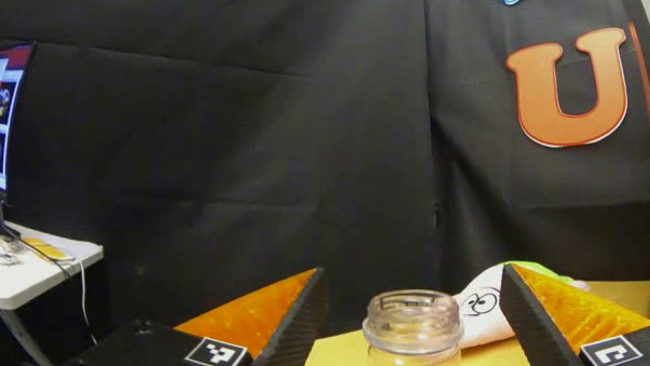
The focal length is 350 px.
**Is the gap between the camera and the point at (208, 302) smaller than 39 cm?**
no

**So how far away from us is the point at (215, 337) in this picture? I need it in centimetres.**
9.8 cm or so.

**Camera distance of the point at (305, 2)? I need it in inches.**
31.0 in, roughly.

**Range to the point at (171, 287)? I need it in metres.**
0.674 m.

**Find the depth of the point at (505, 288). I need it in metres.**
0.137 m from the camera.

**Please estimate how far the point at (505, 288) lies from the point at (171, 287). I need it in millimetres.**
Roughly 719 mm in a straight line.

